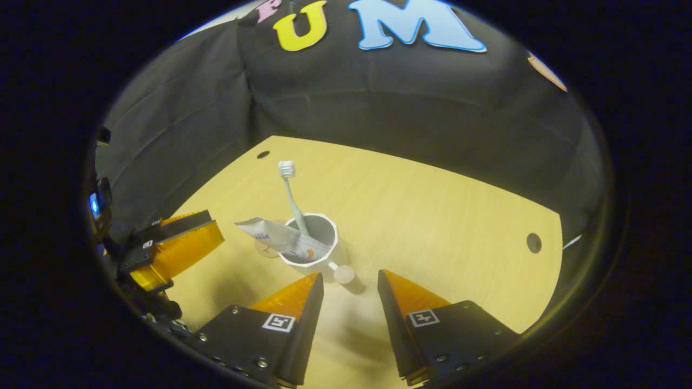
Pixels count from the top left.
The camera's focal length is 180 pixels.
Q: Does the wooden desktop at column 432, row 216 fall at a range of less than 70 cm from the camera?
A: Yes.
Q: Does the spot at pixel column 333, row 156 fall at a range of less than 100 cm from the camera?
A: Yes.
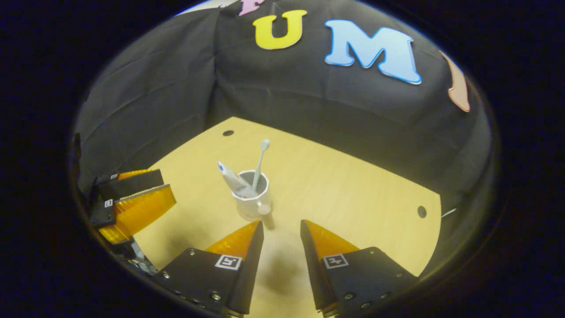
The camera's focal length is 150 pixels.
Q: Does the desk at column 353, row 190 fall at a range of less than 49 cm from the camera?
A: Yes.
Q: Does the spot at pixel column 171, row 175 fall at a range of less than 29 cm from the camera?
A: No.
